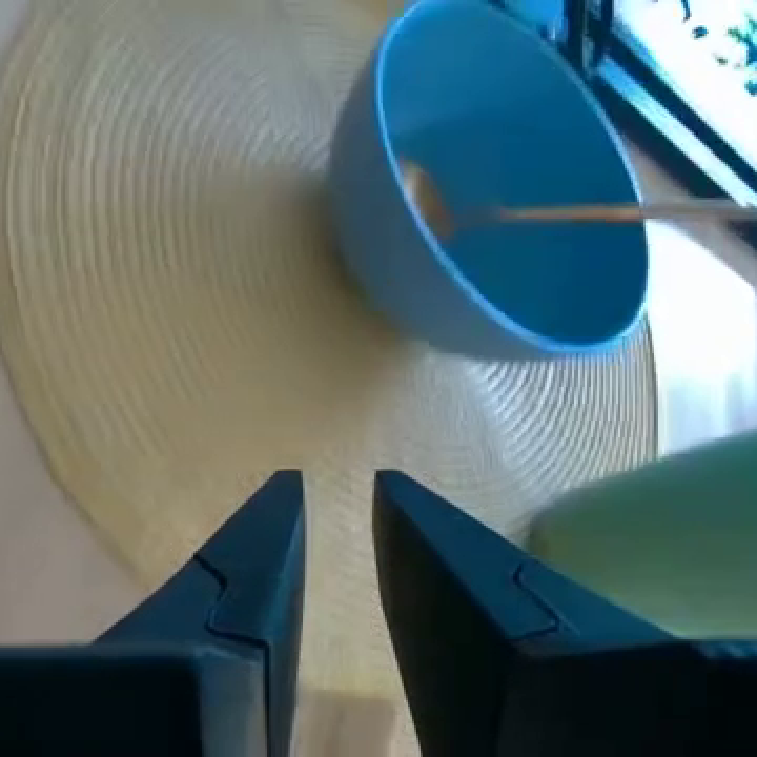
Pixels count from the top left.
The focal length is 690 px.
Q1. If the green cup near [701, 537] were knocked straight sideways toward the farther of the photo's left and right edges, which edge would it head for, right or left?
1. right
2. left
A1. 2

Q2. Which side border of the image, left or right, has more space between it and the green cup?
1. right
2. left
A2. 2

